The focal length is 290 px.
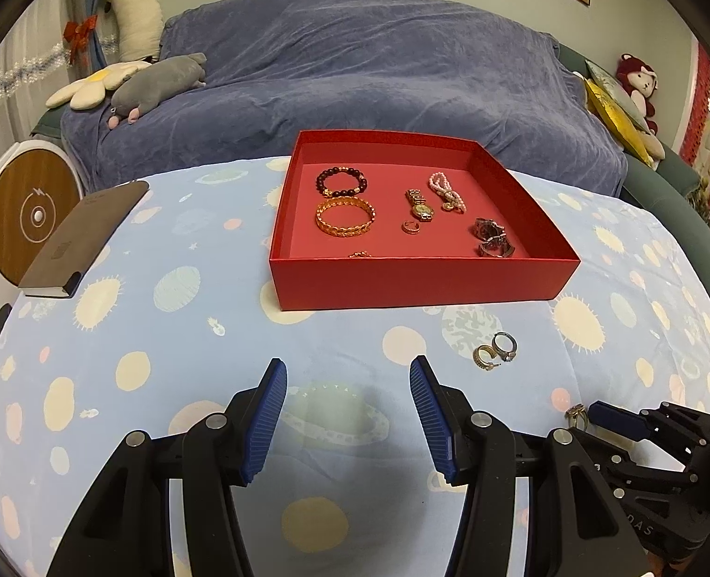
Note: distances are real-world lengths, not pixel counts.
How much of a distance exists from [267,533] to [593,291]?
13.66 inches

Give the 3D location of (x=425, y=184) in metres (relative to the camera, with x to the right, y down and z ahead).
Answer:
(0.086, -0.127, 0.331)

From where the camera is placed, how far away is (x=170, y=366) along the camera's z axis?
0.541ft

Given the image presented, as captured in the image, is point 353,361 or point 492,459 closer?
point 492,459

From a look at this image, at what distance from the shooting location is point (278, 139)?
713 mm

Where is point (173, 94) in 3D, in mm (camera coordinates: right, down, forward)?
(-671, -727, 736)

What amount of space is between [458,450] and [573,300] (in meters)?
0.241

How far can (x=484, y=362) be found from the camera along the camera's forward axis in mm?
180

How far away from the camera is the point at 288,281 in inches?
6.99

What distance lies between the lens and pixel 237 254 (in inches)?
9.37

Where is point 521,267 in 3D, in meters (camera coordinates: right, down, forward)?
(0.119, -0.016, 0.183)

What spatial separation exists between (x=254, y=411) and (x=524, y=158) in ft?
3.276

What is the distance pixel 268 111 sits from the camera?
0.669 m

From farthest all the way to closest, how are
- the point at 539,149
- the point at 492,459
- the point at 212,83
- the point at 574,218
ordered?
the point at 212,83, the point at 539,149, the point at 574,218, the point at 492,459

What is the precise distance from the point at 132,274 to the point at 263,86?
849 mm

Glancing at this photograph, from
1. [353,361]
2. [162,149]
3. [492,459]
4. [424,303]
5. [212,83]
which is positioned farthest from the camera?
[212,83]

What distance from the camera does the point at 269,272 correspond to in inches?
8.88

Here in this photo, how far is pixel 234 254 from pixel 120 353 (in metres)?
0.132

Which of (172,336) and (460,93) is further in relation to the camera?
(460,93)

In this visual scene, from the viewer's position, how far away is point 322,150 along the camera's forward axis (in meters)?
0.337

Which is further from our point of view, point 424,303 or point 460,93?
point 460,93

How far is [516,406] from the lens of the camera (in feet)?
0.517

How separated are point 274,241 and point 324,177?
0.575ft
